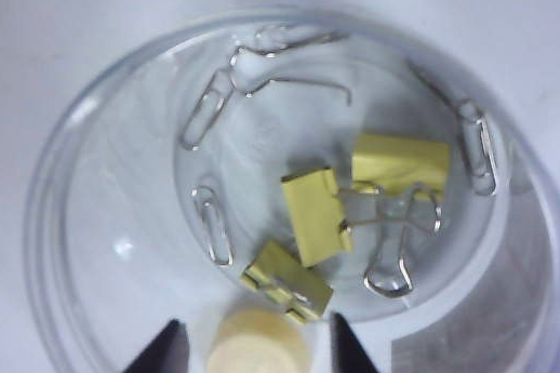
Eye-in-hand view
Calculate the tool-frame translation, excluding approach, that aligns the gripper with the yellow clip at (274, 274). Left by 0.1 cm, then down by 2.8 cm
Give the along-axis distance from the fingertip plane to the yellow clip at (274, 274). 4.3 cm
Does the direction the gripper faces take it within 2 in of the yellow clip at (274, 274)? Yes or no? Yes
